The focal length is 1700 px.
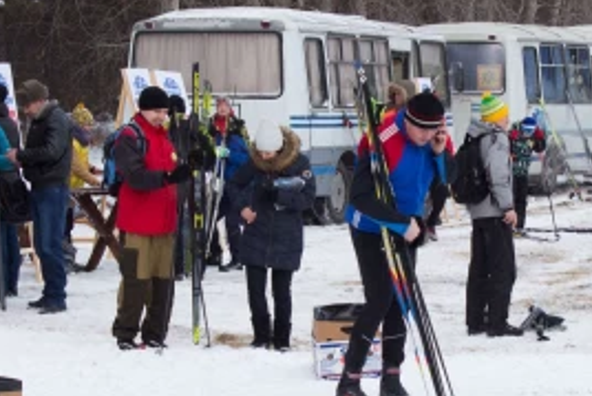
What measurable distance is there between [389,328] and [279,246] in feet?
8.20

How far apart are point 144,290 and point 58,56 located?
25231 mm

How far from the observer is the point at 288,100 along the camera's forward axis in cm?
2295

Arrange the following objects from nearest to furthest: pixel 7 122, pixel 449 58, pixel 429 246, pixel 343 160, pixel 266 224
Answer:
pixel 266 224 → pixel 7 122 → pixel 429 246 → pixel 343 160 → pixel 449 58

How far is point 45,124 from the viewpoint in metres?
14.4

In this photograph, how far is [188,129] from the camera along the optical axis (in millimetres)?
13085

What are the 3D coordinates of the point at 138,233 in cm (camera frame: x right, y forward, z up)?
(-112, 1212, -25)

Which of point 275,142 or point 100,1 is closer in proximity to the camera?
point 275,142

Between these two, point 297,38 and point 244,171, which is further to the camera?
point 297,38

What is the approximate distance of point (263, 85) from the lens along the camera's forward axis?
23127 mm

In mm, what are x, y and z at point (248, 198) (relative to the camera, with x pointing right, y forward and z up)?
(-360, 12906, -1)

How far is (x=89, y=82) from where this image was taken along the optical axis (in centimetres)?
3722

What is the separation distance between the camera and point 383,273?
9.15 metres

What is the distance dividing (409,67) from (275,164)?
52.4 feet

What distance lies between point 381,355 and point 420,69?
18.4 m

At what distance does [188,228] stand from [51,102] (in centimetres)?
217

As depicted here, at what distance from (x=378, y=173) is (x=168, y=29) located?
48.2ft

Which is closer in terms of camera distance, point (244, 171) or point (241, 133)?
point (244, 171)

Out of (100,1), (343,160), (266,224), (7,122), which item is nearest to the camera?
(266,224)

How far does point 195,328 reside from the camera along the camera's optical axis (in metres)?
12.3

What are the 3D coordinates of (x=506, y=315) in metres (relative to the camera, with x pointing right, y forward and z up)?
(1.61, 12.93, -0.90)

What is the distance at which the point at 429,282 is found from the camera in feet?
54.2

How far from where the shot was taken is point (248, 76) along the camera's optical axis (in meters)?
23.2
